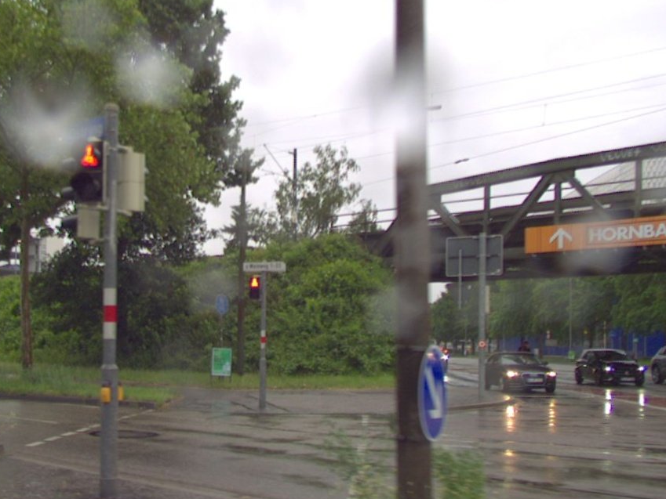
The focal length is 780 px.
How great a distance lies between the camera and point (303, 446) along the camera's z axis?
11.5 m

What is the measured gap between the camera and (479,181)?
117ft

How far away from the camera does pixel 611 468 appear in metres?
10.5

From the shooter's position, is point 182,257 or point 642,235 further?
point 182,257

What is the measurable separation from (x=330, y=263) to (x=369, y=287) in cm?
342

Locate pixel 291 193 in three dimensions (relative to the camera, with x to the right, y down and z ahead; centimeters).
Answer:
(-411, -523, 7586)

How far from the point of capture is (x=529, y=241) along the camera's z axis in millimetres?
33802

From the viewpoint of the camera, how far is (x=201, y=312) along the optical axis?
37.0 metres

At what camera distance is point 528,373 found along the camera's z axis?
92.1ft

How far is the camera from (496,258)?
23682 millimetres

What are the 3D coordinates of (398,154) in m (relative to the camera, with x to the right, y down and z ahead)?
(0.39, -0.58, 5.25)

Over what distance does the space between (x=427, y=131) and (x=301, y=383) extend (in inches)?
829

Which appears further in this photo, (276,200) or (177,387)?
(276,200)

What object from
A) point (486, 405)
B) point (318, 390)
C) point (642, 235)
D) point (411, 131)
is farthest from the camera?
point (642, 235)

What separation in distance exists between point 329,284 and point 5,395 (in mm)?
16795

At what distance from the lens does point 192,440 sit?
1153 centimetres

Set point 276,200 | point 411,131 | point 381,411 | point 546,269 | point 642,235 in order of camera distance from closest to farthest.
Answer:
point 411,131
point 381,411
point 642,235
point 546,269
point 276,200

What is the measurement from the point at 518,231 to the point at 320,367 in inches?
458

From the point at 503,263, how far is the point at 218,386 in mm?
9118

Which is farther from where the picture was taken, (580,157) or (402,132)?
(580,157)

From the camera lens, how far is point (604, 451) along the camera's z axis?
40.8 ft

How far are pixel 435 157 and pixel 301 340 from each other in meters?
25.7

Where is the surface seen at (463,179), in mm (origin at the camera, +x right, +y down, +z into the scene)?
(5497, -2865, 36146)
